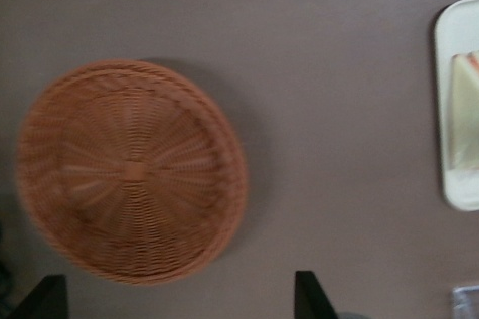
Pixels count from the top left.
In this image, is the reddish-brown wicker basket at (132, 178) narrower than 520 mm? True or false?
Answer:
true
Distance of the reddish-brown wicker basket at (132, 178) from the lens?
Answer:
Looks like 0.529 m.
